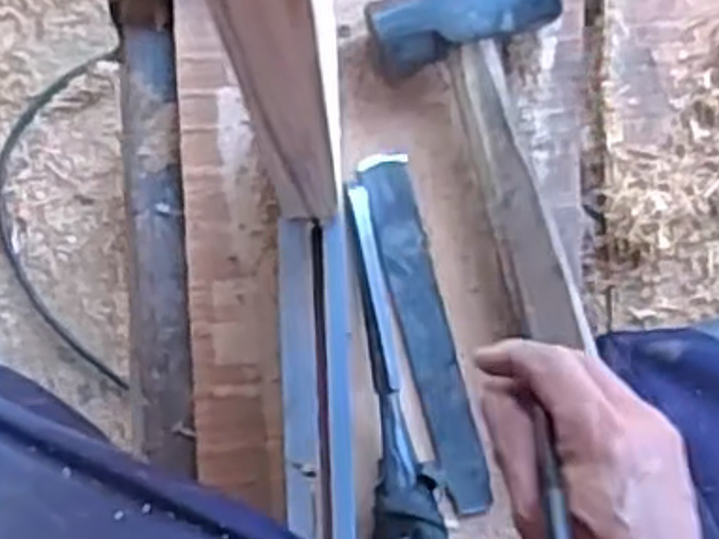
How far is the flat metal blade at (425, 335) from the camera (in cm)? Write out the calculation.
Opposite edges: (378, 155), (474, 516)
Real size ≈ 21.3 cm
Size in the image = √((474 - 378)² + (516 - 155)²) = 374 px
Focal length ≈ 1140 px
Depth = focal length × real size / size in the image = 1140 × 21.3 / 374 = 64.9 cm
